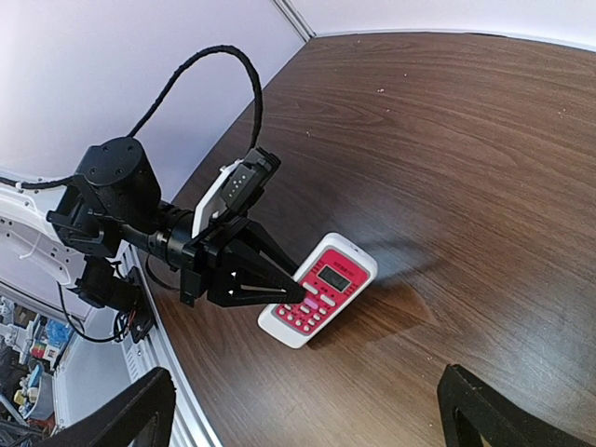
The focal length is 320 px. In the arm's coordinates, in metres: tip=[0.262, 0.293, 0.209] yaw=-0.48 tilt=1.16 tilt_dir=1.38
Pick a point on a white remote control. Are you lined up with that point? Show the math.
White remote control: at (338, 270)
Going straight down, the gripper lands at: (433, 403)
Error right in the image ~ -0.045 m
Error up in the image ~ 0.113 m
Image right, in the arm's axes = (cos(yaw), sin(yaw)) = (cos(-0.48), sin(-0.48)) = (0.887, -0.462)
Image up, in the arm's axes = (-sin(yaw), cos(yaw)) = (0.462, 0.887)
Move = error right * image right + error up * image up = -0.045 * (0.887, -0.462) + 0.113 * (0.462, 0.887) = (0.012, 0.121) m
Target = tip + move = (0.262, 0.293) + (0.012, 0.121) = (0.274, 0.414) m
Distance to move = sqrt(0.012**2 + 0.121**2) = 0.122 m
Lined up (within 0.02 m)? 0.122 >= 0.02, so no
